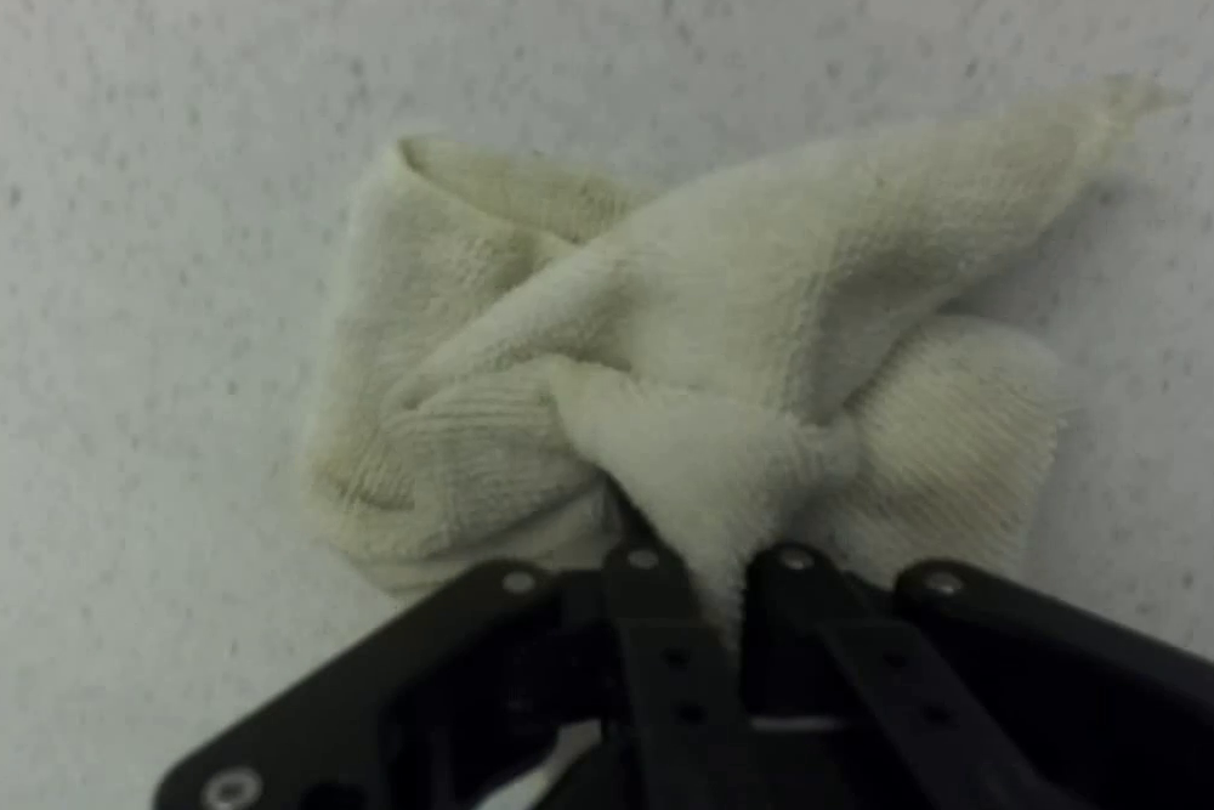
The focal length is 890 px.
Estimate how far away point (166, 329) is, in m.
0.182
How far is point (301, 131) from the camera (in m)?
0.165
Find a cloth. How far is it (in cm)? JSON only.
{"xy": [712, 295], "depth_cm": 13.8}
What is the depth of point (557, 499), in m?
0.158
